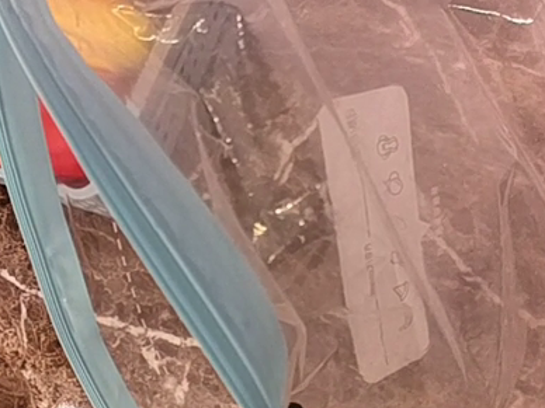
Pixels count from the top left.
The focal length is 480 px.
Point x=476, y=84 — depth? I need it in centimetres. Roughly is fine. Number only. 31
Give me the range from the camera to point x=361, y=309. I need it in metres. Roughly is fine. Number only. 0.28
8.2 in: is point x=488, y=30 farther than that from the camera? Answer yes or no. Yes.
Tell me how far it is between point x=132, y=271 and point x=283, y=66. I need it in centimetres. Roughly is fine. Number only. 18
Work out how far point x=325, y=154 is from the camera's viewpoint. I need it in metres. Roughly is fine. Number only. 0.31
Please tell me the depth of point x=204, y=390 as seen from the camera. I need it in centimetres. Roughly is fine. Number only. 28
